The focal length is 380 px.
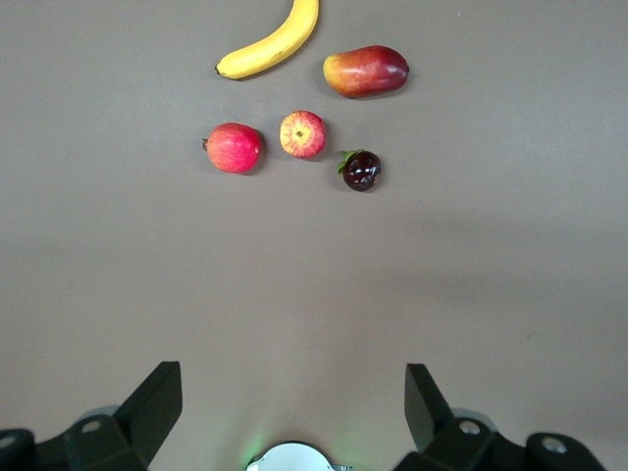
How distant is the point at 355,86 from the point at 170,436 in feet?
2.384

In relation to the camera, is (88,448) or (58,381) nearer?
(88,448)

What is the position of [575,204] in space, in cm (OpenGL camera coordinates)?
(41.1, 5.6, -60.0)

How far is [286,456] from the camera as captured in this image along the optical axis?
71.3 centimetres

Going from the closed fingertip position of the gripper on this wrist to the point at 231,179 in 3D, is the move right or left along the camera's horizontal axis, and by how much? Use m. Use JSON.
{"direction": "left", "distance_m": 0.132}

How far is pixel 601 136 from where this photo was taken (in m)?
0.577

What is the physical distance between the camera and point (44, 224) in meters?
0.669

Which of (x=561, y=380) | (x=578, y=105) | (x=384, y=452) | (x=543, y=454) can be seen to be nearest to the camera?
(x=543, y=454)

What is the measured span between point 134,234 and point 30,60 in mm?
320

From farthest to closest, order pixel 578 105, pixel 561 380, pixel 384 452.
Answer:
pixel 384 452 > pixel 561 380 > pixel 578 105

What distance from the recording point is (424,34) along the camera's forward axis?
1.855ft

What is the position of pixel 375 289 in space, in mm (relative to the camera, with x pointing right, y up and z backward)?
(100, -86, -653)

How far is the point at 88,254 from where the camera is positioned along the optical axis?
2.218 feet

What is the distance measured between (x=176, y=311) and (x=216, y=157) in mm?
301

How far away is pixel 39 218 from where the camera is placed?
667mm

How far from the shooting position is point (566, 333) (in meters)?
0.644

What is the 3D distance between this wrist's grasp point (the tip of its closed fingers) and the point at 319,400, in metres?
0.591

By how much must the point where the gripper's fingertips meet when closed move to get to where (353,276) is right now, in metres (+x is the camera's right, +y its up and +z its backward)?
(0.073, 0.000, -0.486)

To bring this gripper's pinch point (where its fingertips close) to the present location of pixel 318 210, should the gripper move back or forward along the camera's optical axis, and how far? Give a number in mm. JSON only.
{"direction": "forward", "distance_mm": 467}

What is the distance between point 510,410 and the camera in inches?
26.84

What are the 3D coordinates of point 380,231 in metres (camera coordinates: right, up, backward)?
(0.104, 0.014, -0.631)

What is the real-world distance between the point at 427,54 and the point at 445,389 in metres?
0.564

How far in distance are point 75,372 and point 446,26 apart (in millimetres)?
892

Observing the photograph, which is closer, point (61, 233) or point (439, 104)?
point (439, 104)

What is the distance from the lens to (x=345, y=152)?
1.983 ft

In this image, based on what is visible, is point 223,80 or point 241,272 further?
point 241,272

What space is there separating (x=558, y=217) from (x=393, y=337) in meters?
0.333
